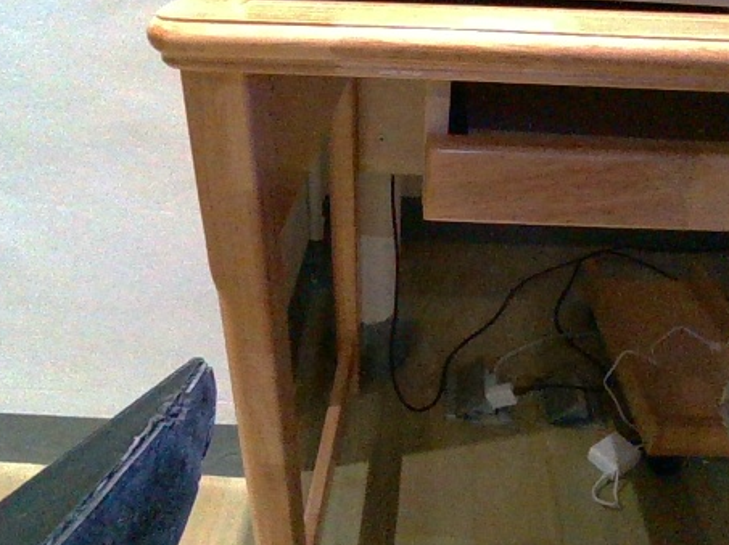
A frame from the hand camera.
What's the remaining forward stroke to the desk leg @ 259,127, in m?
Roughly 0.279 m.
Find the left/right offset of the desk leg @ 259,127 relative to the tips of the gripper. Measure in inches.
3.8 in to the left to line up with the desk leg @ 259,127.
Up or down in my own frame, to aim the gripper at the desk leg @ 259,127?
In the gripper frame, pointing straight at the desk leg @ 259,127 requires the gripper to move down.
